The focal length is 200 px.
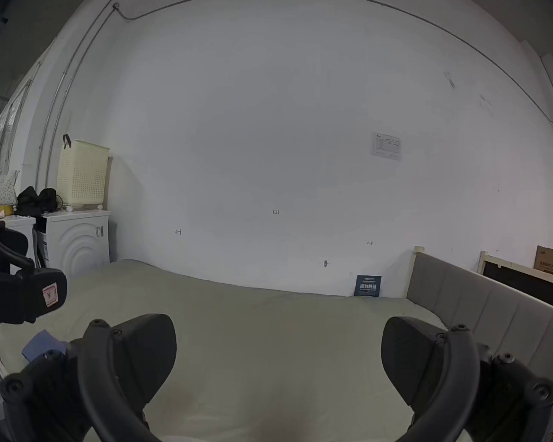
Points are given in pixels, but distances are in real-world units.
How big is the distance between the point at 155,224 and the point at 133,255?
0.34 m

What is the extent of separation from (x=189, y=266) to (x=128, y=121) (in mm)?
1279

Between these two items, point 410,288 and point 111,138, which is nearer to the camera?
point 410,288

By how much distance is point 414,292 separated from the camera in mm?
988

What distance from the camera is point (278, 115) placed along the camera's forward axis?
3.796 ft

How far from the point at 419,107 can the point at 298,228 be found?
129.0 cm

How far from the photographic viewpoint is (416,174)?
3.701 feet

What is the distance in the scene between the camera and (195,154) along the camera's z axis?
1.20 m

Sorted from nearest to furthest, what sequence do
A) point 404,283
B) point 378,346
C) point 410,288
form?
1. point 378,346
2. point 410,288
3. point 404,283

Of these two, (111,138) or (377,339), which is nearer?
(377,339)

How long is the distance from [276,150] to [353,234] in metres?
0.69

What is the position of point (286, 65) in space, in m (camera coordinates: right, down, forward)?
(0.060, -1.074, 1.126)

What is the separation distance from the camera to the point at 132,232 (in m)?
1.27

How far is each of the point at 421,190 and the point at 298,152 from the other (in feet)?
2.88

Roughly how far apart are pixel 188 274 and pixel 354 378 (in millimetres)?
1149

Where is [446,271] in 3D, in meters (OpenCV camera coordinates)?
(0.852, 0.254, 0.751)

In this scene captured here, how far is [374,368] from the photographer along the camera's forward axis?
496 mm

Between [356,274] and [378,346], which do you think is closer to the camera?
[378,346]

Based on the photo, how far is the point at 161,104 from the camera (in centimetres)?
119.2

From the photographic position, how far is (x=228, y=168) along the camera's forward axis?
3.930ft

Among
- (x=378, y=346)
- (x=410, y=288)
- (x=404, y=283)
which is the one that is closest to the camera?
(x=378, y=346)

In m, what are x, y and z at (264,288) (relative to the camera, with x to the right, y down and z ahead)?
(-0.077, 0.425, 1.225)

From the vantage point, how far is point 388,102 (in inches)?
43.47
